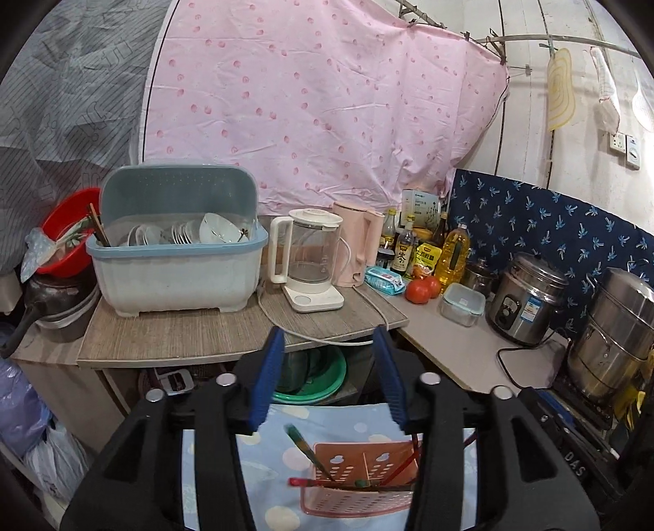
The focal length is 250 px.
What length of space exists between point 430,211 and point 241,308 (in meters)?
0.945

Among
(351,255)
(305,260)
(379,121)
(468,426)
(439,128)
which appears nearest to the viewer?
(468,426)

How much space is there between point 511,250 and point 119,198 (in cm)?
136.8

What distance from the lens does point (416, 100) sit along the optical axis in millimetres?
823

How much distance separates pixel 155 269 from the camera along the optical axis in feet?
1.298

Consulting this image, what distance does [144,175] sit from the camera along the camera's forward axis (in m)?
0.437

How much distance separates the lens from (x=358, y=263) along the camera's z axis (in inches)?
29.35

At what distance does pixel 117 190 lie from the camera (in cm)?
41.8

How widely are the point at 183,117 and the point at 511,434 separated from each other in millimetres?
773

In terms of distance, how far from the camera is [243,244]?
467 mm

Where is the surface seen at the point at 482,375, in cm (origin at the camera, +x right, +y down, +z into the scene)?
(38.2, 27.2, 49.3)

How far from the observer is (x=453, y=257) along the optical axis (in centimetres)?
83.7

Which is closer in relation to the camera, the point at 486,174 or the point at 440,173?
the point at 486,174

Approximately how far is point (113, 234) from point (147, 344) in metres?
0.304

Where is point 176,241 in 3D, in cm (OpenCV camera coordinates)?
(-35.3, -5.6, 51.1)

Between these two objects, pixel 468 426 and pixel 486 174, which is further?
pixel 486 174

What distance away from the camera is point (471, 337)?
64.7cm
